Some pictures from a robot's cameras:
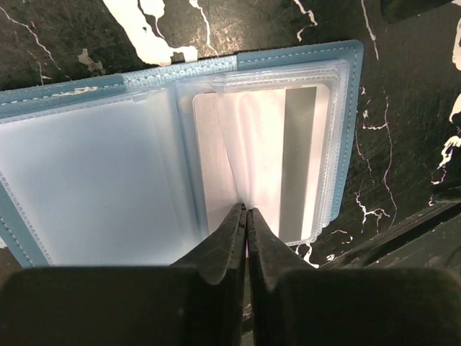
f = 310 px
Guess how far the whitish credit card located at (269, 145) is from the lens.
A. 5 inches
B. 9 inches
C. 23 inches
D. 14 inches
A.
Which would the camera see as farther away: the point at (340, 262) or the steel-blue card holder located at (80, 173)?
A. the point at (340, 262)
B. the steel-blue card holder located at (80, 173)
A.
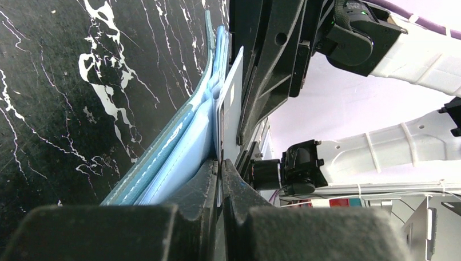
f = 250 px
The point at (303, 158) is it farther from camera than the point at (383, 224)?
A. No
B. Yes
B.
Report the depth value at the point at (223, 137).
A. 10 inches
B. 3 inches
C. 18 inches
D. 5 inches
D.
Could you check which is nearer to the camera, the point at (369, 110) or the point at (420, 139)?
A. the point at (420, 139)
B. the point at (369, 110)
A.
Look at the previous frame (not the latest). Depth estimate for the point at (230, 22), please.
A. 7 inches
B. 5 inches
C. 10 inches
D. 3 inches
B.
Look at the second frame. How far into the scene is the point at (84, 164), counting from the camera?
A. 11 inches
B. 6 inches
B.
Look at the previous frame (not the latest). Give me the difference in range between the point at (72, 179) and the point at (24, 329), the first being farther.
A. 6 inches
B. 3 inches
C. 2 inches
B.
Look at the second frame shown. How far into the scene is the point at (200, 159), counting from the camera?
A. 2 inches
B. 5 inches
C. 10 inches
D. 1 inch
B.
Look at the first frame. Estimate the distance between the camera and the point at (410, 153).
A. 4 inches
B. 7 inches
B.
